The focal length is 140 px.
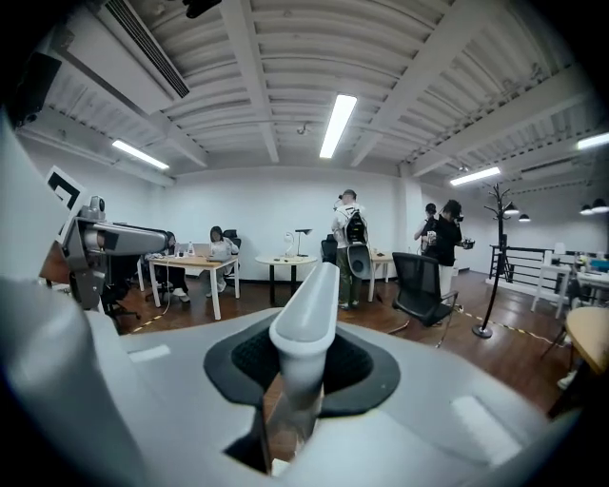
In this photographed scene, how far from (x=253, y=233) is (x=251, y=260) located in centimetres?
56.4

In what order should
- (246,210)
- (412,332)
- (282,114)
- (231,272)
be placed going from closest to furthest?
(412,332), (282,114), (231,272), (246,210)

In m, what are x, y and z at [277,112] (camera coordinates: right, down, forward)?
(-0.417, -1.878, 1.663)

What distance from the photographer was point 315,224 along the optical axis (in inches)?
115.14

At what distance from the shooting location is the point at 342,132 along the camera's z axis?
143.3 cm

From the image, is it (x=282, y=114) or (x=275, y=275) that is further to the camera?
(x=275, y=275)

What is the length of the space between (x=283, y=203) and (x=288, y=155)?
3.398ft

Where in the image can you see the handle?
(307,313)

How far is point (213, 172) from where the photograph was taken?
272.1cm

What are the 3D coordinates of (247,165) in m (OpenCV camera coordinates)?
(-1.228, -1.586, 2.715)

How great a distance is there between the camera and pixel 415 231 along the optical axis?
9.217 ft

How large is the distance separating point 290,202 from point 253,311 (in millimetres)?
2111

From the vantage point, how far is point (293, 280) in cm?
202.9

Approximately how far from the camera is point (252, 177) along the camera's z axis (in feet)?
9.120

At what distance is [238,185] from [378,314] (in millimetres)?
3438

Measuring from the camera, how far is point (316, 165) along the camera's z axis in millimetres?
2805

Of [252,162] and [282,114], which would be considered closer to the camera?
[282,114]

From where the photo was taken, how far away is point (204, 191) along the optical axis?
2.735m
